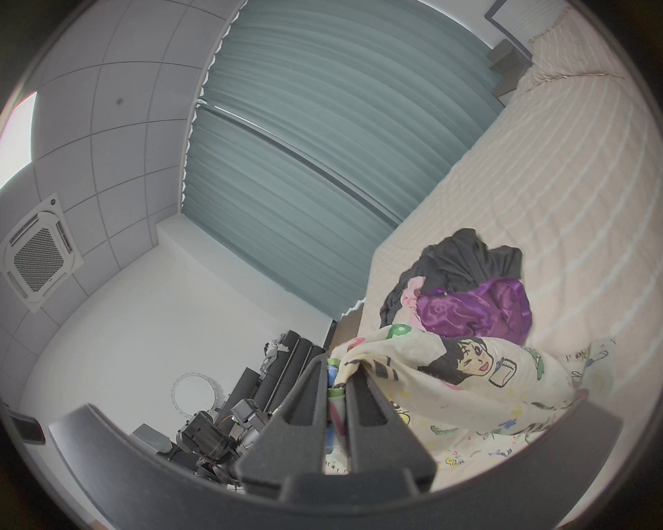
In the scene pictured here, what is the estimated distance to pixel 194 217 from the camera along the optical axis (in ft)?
7.063

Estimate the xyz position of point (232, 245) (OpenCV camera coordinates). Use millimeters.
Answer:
(-1341, -256, 2225)

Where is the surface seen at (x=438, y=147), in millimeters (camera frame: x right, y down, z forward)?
(801, -871, 1058)

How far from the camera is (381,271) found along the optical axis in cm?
105.6

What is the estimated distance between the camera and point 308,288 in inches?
90.26

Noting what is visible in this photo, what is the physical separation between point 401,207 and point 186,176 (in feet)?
8.624

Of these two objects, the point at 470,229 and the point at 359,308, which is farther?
the point at 359,308

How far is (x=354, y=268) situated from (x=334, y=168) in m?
1.025

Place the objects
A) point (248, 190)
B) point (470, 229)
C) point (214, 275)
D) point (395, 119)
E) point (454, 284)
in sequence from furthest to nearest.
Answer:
point (214, 275), point (248, 190), point (395, 119), point (470, 229), point (454, 284)

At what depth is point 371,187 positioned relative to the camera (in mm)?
1384

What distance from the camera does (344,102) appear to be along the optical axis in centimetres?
105.5

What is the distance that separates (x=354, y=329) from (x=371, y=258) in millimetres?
808

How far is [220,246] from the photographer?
2.236m

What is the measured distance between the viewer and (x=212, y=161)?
159.7 cm

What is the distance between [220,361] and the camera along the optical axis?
5.591 feet

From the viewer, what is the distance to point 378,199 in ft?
4.653

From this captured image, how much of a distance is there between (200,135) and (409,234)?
7.764 ft

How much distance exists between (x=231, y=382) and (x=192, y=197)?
7.882ft

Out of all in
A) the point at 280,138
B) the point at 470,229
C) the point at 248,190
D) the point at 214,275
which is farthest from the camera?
the point at 214,275

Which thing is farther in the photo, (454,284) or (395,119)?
(395,119)

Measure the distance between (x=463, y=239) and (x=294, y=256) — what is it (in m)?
1.825

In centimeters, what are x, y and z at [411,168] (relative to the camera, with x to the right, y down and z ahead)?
(62.1, -74.3, 121.2)

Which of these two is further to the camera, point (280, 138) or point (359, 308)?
point (359, 308)
